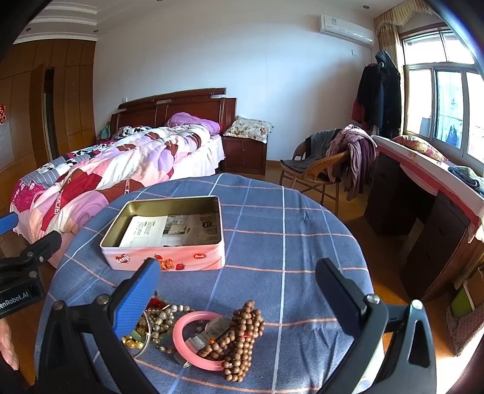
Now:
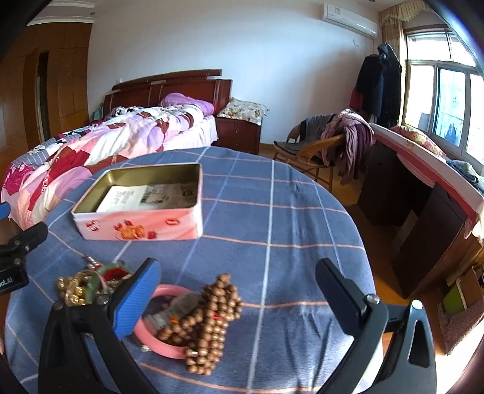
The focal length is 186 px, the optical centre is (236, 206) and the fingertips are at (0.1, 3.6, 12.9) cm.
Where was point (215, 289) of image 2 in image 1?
[244, 314]
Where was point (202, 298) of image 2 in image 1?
[232, 321]
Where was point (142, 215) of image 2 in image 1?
[172, 251]
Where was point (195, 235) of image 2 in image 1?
[220, 265]
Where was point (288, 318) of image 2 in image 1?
[302, 333]
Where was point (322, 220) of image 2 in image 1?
[330, 245]
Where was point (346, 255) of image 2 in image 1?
[350, 276]
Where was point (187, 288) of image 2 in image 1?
[217, 313]
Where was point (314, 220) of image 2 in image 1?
[322, 246]
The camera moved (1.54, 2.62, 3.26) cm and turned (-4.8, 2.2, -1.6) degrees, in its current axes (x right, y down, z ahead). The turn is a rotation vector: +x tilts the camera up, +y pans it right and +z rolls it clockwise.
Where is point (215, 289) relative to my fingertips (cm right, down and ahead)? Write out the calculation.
Same point in image 1: (244, 314)
Lens distortion: too large to triangulate
Depth ≈ 13.7 cm
Right of the camera ≈ -1.6 cm
Down from the camera ≈ 6.6 cm
Offset = (right, down, depth) - fingertips = (-1.6, 6.6, 13.7) - (0.1, 3.6, 12.9) = (-1.7, 3.0, 0.8) cm
Between the fingers? no
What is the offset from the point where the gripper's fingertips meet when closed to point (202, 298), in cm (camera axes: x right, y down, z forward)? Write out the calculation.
Same point in image 1: (232, 321)
Lens distortion: too large to triangulate
Depth ≈ 14.1 cm
Right of the camera ≈ -2.9 cm
Down from the camera ≈ 7.7 cm
Offset = (right, down, depth) - fingertips = (-2.9, 7.7, 14.1) - (0.1, 3.6, 12.9) = (-3.0, 4.1, 1.2) cm
Between the fingers? no
